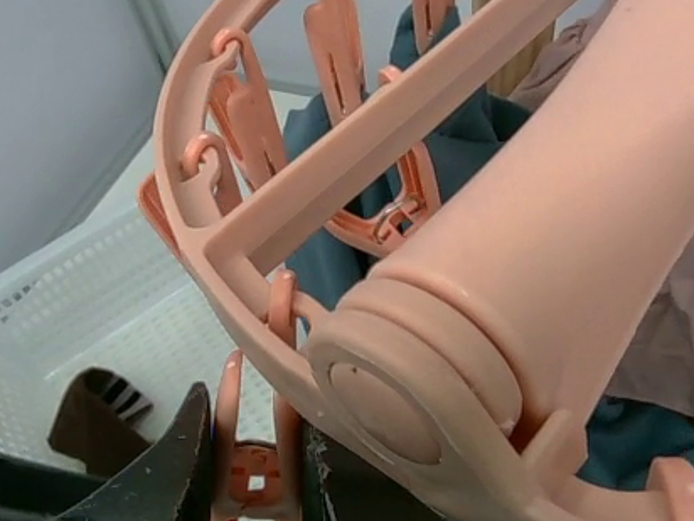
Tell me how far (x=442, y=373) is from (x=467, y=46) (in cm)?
10.5

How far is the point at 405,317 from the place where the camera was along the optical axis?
9.0 cm

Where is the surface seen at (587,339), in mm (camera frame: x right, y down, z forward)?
(35, 12, 100)

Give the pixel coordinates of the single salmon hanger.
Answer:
[549,235]

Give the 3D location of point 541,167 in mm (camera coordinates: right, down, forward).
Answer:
(30, -14, 109)

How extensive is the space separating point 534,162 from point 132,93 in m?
0.817

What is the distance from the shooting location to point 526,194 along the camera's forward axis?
10.5cm

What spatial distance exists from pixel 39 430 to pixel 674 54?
1.798 feet

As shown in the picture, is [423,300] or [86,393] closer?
[423,300]

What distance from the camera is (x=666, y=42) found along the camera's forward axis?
0.125 m

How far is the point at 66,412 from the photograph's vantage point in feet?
1.643

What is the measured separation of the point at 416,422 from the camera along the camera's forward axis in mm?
89

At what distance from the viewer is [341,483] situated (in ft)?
0.298

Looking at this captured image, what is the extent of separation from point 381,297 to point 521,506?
0.110ft

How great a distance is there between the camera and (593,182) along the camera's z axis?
0.354 ft

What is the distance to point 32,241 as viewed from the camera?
2.457 feet

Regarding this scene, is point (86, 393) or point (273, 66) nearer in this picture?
point (86, 393)

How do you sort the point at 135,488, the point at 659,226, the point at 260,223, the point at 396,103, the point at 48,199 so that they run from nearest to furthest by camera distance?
the point at 135,488 < the point at 659,226 < the point at 260,223 < the point at 396,103 < the point at 48,199
